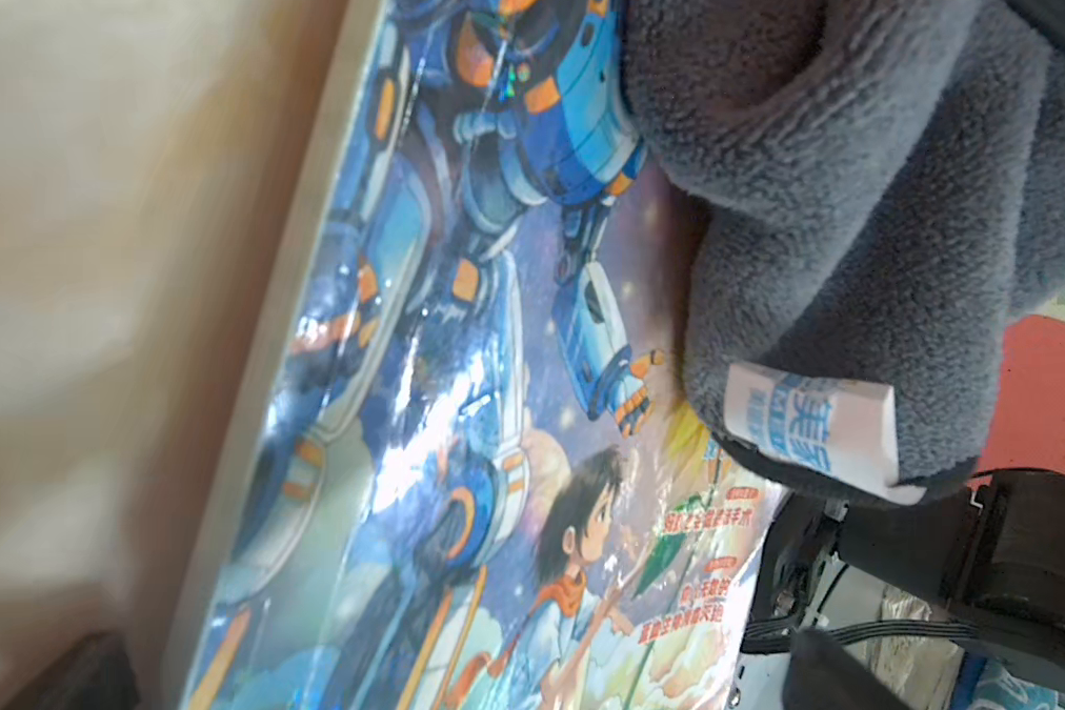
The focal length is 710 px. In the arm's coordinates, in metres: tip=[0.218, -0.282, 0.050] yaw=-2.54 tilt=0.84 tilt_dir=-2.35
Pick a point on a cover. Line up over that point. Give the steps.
Cover: pixel (446, 405)
Going straight down, the gripper lands at: (359, 580)
Offset right in the image ~ 0.017 m
Offset up in the image ~ 0.022 m
Image right, in the arm's axes = (cos(yaw), sin(yaw)) = (cos(-2.54), sin(-2.54)) = (-0.824, -0.566)
Image up, in the arm's axes = (-sin(yaw), cos(yaw)) = (0.566, -0.824)
Move = offset right * image right + offset up * image up = 0.017 * (-0.824, -0.566) + 0.022 * (0.566, -0.824) = (-0.002, -0.028) m
New position = tip + move = (0.218, -0.282) + (-0.002, -0.028) = (0.216, -0.310) m
Length of the move = sqrt((-0.002)**2 + (-0.028)**2) = 0.028 m
Lined up to begin with (within 0.02 m)? 0.028 >= 0.02, so no
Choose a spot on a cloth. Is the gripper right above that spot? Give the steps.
Cloth: pixel (881, 25)
Going straight down, the gripper lands at: (359, 580)
Offset right in the image ~ 0.074 m
Offset up in the image ~ 0.076 m
Image right, in the arm's axes = (cos(yaw), sin(yaw)) = (cos(-2.54), sin(-2.54)) = (-0.824, -0.566)
Image up, in the arm's axes = (-sin(yaw), cos(yaw)) = (0.566, -0.824)
Move = offset right * image right + offset up * image up = 0.074 * (-0.824, -0.566) + 0.076 * (0.566, -0.824) = (-0.018, -0.105) m
New position = tip + move = (0.218, -0.282) + (-0.018, -0.105) = (0.200, -0.387) m
Length of the move = sqrt((-0.018)**2 + (-0.105)**2) = 0.107 m
Lined up (within 0.02 m)? 0.107 >= 0.02, so no
